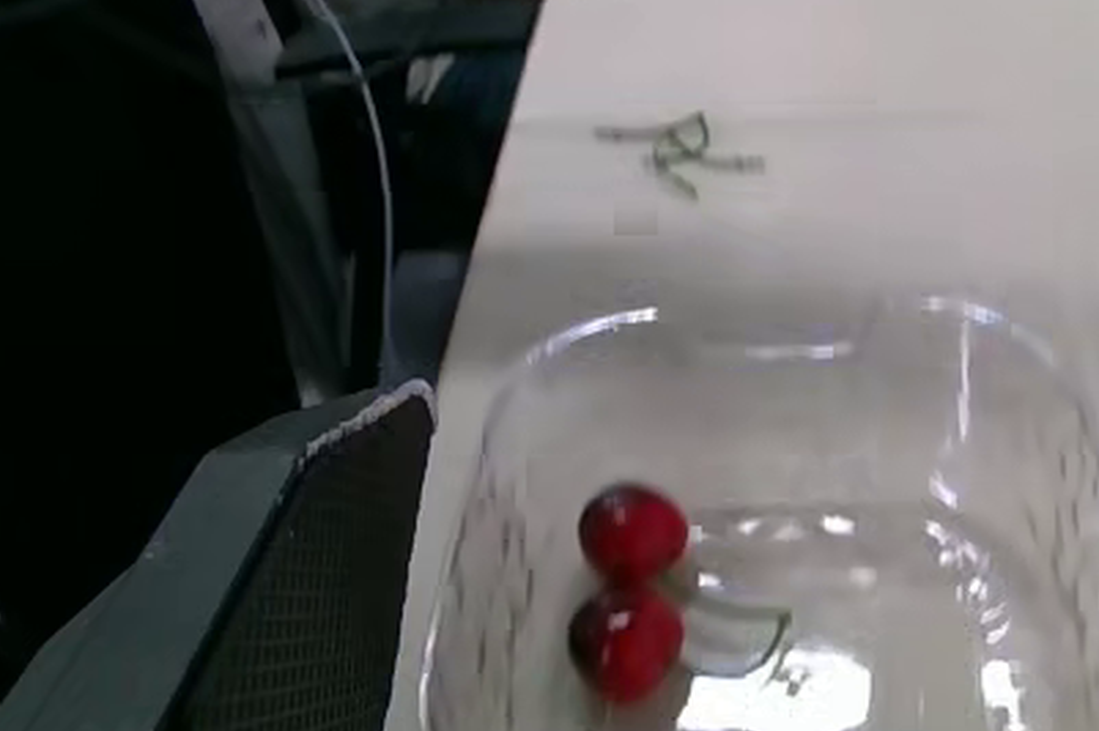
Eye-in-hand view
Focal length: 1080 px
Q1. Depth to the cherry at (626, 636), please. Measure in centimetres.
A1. About 28.7 cm.

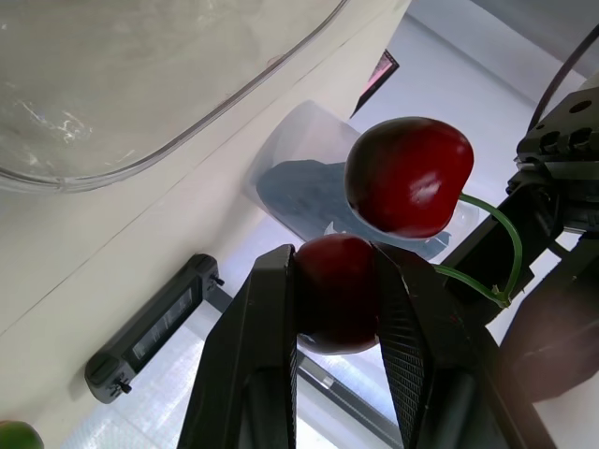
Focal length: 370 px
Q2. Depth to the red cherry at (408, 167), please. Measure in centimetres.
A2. About 8.7 cm.

